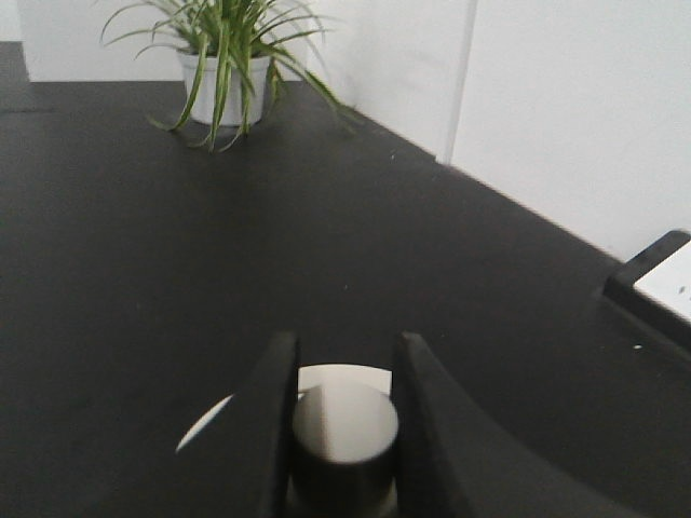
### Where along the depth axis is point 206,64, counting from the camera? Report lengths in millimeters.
962

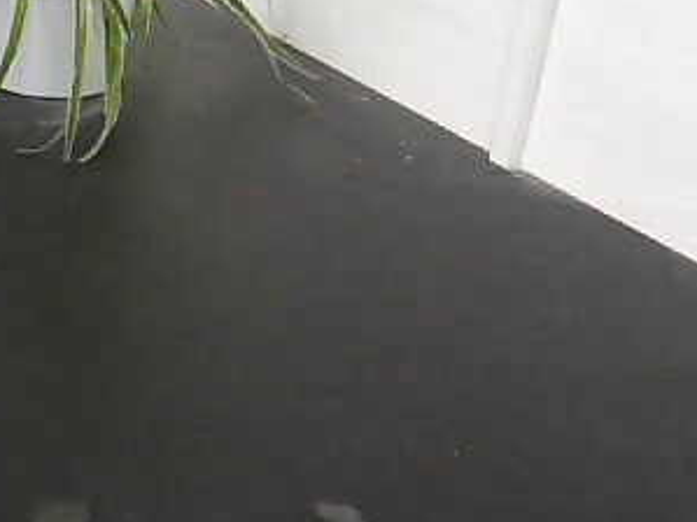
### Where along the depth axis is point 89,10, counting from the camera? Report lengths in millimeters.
967

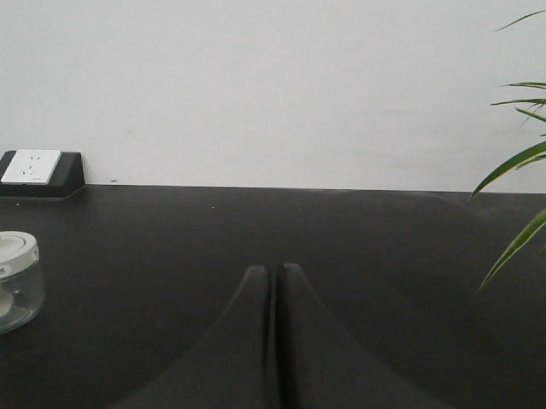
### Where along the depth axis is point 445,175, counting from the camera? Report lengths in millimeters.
879

